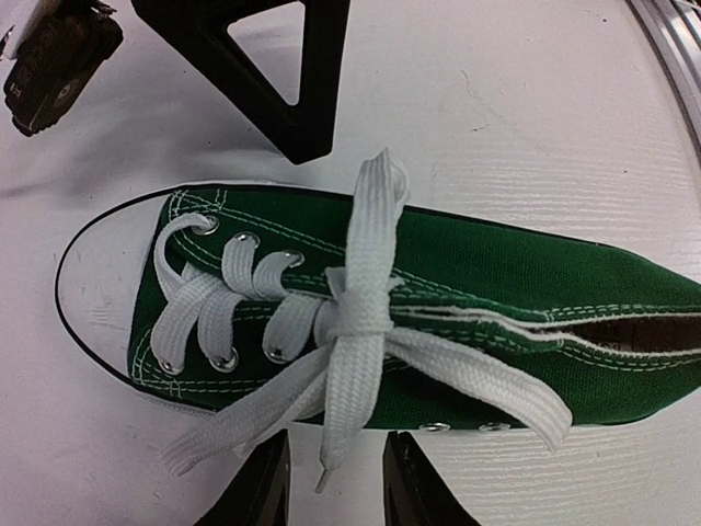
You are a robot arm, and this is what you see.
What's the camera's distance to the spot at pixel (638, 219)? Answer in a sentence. Its depth is about 14.0 centimeters.
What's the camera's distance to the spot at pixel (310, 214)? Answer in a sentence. Its depth is about 12.4 centimeters.
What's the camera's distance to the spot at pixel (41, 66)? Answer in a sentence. Its depth is about 8.9 centimeters.
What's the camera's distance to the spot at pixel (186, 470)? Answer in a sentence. Its depth is about 13.1 centimeters.
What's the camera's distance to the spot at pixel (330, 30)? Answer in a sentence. Its depth is about 10.7 centimeters.
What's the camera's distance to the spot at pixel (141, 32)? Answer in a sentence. Its depth is about 21.8 centimeters.
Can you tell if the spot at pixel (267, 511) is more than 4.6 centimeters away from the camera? Yes.
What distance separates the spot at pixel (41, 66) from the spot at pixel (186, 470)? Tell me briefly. Around 16.8 centimeters, point to point.
